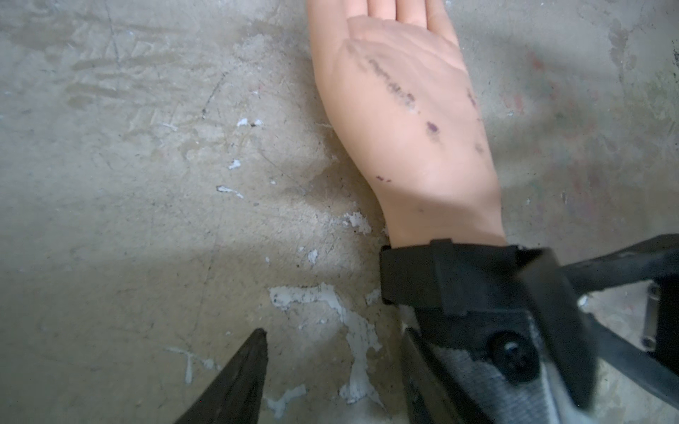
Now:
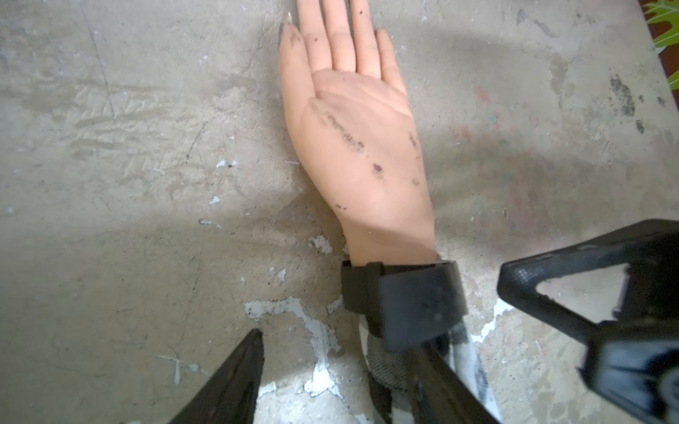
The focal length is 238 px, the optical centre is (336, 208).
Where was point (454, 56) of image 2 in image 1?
[504, 16]
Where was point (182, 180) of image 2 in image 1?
[197, 138]
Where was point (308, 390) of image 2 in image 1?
[343, 396]
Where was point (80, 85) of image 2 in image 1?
[79, 20]
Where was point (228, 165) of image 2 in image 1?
[251, 124]
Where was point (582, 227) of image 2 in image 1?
[649, 217]
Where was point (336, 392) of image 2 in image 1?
[377, 400]
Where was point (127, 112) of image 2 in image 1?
[134, 55]
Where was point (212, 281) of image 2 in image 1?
[231, 259]
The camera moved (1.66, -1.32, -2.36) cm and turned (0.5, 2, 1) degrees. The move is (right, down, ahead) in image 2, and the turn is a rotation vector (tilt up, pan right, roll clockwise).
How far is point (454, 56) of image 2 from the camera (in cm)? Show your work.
Match in image 1: (504, 16)
Lens distortion: small, but non-square pixels can throw off triangulation
Estimated depth ~ 22.0 cm
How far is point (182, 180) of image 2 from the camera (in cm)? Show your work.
Match in image 1: (197, 138)
Lens distortion: small
With the camera's turn undone = (197, 138) rotated by (-0.5, -2, -1) degrees = (185, 141)
Parallax in y = 141 - 180 = -39 px
Pixels from centre = 141 - 208 = -67 px
Depth = (focal length * move down - pixels from centre * move ahead) / parallax = (238 * (-1.32) - (-67) * (-2.36)) / (-39) = (-314.16 - 158.12) / (-39) = -472.28 / (-39) = 12.1 cm
